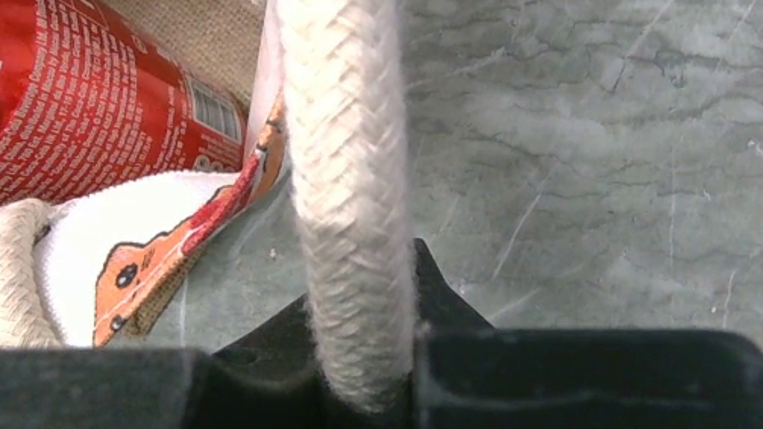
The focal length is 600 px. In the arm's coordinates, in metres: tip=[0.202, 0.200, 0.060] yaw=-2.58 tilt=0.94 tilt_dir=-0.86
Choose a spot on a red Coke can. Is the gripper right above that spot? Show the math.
Red Coke can: at (52, 102)
Going straight down, the gripper lands at: (437, 234)
Error right in the image ≈ -0.064 m
Error up in the image ≈ 0.030 m
Image right, in the arm's axes = (cos(yaw), sin(yaw)) = (cos(-2.58), sin(-2.58)) = (-0.846, -0.533)
Image up, in the arm's axes = (-sin(yaw), cos(yaw)) = (0.533, -0.846)
Move = error right × image right + error up × image up = -0.064 × (-0.846, -0.533) + 0.030 × (0.533, -0.846) = (0.070, 0.009) m
Target = tip + move = (0.202, 0.200) + (0.070, 0.009) = (0.272, 0.209) m
Length of the move = √(0.070² + 0.009²) = 0.071 m
Lined up (within 0.02 m)? 0.071 ≥ 0.02, so no
